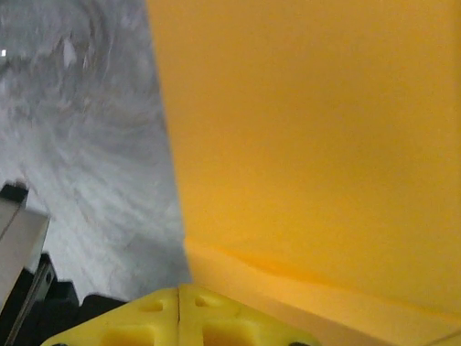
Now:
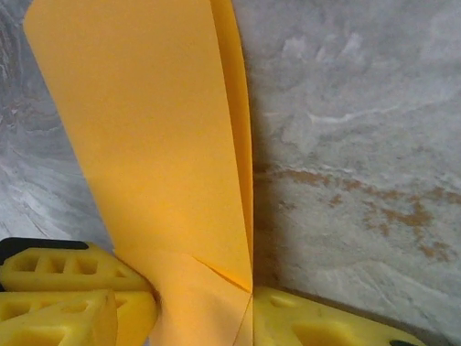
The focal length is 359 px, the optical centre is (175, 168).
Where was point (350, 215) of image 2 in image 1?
out of view
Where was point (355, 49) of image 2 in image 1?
out of view
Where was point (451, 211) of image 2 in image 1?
out of view
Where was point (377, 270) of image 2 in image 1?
out of view
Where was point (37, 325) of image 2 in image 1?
moved
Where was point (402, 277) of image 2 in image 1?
out of view
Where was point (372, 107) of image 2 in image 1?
out of view
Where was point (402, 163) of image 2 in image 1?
out of view
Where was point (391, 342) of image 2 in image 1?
on the gripper
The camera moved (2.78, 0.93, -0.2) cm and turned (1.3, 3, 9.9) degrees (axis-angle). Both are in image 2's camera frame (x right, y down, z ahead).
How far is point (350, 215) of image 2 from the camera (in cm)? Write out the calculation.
In image 1: out of view, so can't triangulate
Depth by eye ≈ 7.5 cm
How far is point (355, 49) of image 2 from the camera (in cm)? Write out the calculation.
In image 1: out of view, so can't triangulate
Depth by eye ≈ 6.5 cm
